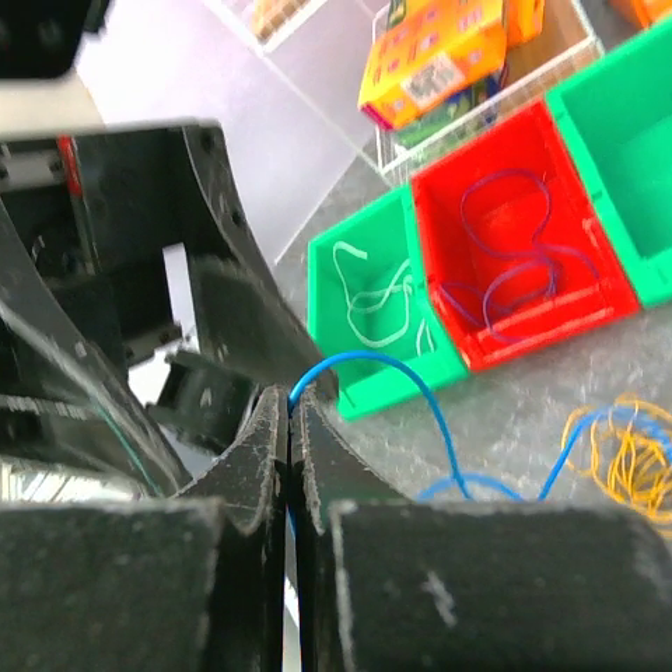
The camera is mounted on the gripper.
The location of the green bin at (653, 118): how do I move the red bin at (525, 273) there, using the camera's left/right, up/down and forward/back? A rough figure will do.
right by 9 centimeters; up by 12 centimeters; back by 3 centimeters
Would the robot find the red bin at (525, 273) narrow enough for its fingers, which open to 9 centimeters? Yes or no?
no
